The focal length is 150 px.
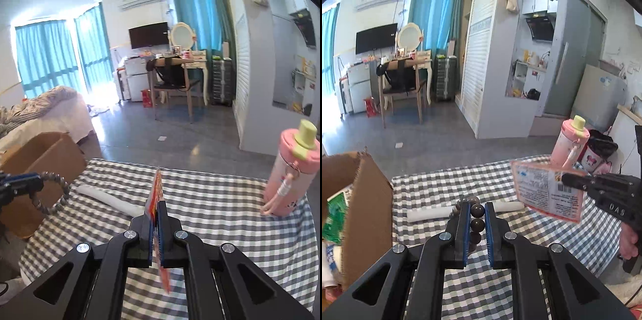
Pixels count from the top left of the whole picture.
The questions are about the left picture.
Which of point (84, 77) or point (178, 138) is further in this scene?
point (84, 77)

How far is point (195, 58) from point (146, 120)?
1.219m

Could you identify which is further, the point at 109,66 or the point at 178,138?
the point at 109,66

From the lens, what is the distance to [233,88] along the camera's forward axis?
184.1 cm

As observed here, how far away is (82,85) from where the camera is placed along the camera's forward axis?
301.7 centimetres

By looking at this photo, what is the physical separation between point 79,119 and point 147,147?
83.6cm

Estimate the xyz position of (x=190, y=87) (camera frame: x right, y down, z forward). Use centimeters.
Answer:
(32.5, -75.5, 143.7)

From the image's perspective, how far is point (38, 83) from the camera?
1957mm

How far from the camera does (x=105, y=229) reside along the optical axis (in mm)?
238

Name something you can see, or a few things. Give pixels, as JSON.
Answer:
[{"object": "yellow cap", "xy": [306, 135]}]

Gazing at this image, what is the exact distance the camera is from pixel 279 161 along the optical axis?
0.599 ft

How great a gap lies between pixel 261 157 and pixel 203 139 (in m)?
0.566

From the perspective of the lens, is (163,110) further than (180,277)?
Yes

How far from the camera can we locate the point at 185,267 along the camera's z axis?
6.3 centimetres

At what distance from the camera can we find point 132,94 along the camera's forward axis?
249.0 centimetres

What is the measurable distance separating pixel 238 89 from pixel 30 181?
1872mm

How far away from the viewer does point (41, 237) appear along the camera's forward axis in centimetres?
21.0

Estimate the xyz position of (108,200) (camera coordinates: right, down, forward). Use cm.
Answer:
(-10.3, 7.9, 28.3)
